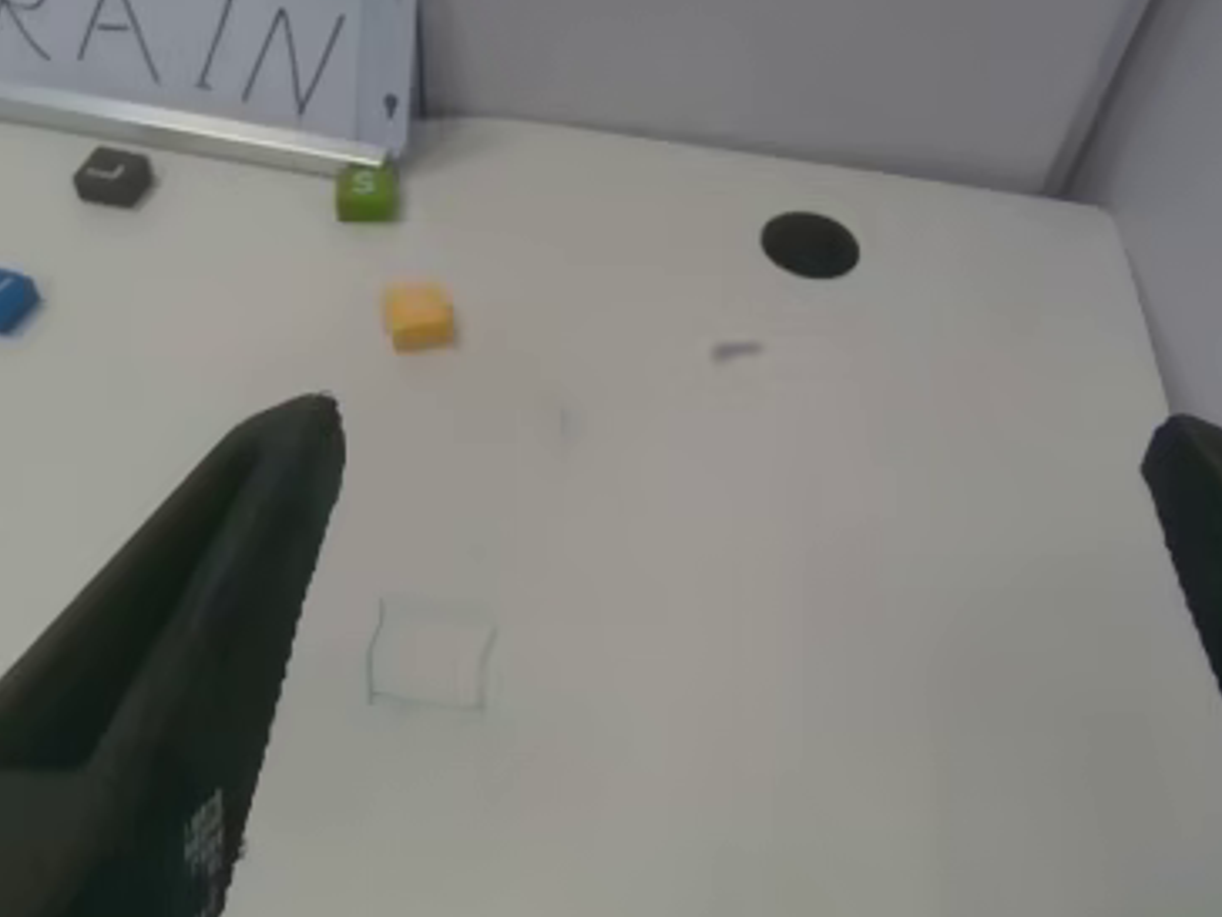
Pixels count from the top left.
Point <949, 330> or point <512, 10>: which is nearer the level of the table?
Point <949, 330>

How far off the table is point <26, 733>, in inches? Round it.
13 inches

